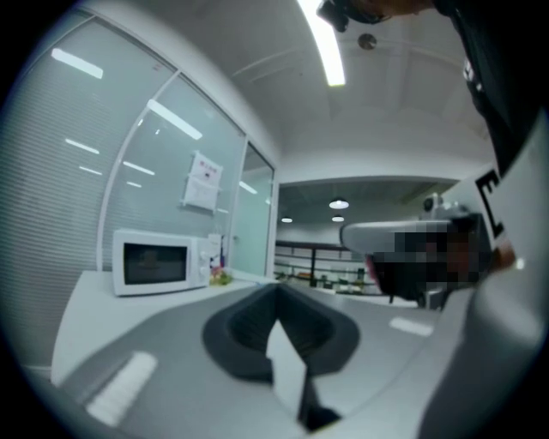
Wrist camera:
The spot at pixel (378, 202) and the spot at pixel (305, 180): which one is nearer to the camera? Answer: the spot at pixel (305, 180)
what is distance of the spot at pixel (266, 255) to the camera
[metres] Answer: 2.13 m
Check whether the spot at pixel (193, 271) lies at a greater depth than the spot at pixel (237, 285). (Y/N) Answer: N
